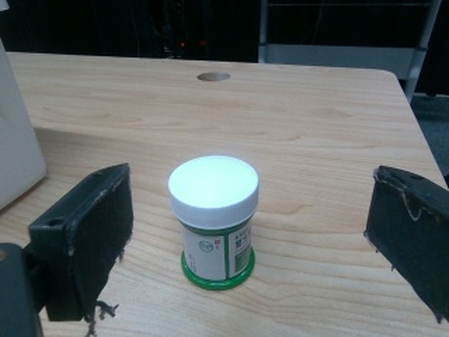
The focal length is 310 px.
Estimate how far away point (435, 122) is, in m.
1.620
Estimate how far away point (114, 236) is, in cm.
8.1
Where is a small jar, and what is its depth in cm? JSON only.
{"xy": [215, 181], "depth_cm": 13.8}
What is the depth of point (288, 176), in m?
0.232
